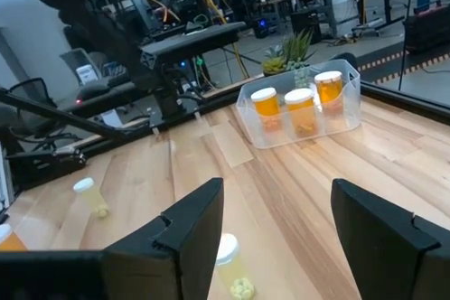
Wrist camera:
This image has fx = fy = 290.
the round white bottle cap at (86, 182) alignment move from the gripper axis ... 0.255 metres to the left, 0.154 metres down
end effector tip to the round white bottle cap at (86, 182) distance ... 0.407 metres
